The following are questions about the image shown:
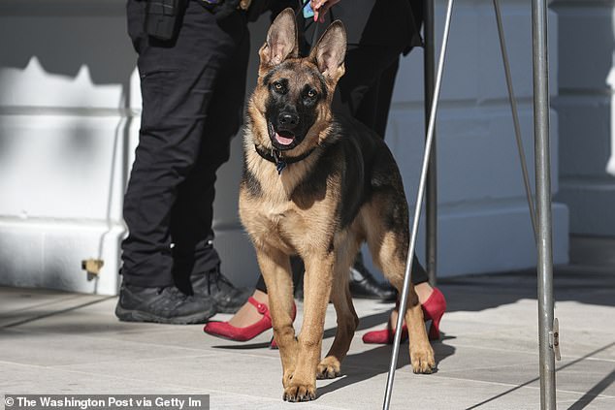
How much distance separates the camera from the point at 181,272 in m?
14.0

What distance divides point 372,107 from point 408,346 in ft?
4.95

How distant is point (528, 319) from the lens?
44.9ft

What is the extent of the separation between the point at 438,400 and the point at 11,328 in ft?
11.9

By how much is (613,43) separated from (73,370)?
37.9ft

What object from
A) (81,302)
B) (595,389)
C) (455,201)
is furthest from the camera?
(455,201)

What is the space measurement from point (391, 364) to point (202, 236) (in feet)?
16.9

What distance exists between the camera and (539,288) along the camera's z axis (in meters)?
8.70

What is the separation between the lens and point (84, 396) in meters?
9.66

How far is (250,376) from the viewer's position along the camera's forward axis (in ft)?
34.7

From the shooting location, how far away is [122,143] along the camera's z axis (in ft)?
49.5

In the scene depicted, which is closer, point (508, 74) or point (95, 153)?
point (508, 74)

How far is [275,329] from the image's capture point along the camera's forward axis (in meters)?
10.3

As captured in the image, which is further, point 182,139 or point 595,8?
point 595,8

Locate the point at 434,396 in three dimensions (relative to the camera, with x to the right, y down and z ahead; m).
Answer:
(0.43, 0.66, 9.88)

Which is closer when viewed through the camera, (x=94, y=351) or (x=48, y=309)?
(x=94, y=351)

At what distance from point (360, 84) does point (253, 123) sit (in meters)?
2.19

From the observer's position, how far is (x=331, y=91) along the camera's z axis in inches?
411

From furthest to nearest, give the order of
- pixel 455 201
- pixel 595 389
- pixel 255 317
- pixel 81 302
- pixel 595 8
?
pixel 595 8 > pixel 455 201 > pixel 81 302 > pixel 255 317 > pixel 595 389

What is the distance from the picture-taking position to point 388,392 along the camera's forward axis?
8.86 m

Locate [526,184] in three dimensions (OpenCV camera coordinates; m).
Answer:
(0.84, -0.08, 11.02)

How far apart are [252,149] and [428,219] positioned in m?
2.62

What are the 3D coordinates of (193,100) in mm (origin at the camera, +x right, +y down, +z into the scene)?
(-515, -473, 13008)
